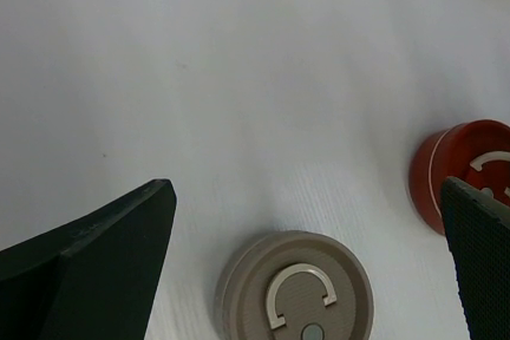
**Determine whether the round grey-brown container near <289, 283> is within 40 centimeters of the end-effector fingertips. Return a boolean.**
true

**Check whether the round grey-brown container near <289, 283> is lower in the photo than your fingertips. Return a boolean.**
true

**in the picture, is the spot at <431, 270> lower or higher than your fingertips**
lower

